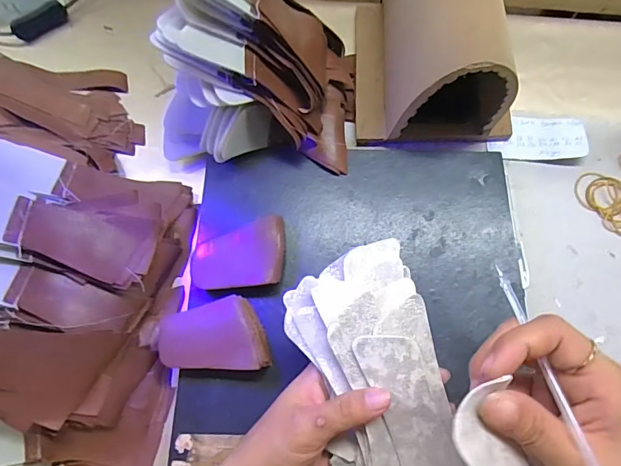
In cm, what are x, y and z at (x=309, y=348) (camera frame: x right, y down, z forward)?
(0.0, 7.9, 29.7)

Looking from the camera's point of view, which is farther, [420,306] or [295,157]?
[295,157]

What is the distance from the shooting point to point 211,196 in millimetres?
429

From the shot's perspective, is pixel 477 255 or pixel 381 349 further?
pixel 477 255

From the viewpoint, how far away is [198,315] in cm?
37.9

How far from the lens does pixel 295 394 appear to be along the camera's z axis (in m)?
0.29

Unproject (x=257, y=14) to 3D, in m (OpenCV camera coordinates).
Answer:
(-0.042, -0.176, 0.355)

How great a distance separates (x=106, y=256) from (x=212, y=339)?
11.2 cm

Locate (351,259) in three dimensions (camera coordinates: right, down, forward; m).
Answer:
(0.029, 0.019, 0.306)

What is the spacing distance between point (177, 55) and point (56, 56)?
24.2 centimetres

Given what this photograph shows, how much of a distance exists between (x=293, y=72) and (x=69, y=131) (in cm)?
24.3

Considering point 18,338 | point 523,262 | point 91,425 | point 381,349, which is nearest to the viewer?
point 381,349

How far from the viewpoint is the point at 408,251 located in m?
0.40

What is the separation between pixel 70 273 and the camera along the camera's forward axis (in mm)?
365

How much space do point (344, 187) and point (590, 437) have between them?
292 mm

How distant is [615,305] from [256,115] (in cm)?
38.9

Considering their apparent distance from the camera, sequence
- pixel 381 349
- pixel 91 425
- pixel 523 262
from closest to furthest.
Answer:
pixel 381 349, pixel 91 425, pixel 523 262

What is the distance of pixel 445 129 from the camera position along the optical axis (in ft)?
1.50

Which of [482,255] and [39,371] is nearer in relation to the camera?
[39,371]

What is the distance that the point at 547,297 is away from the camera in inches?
15.81

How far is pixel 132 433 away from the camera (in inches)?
15.13

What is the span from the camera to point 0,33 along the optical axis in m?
0.53

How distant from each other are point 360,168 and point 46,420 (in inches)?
13.25
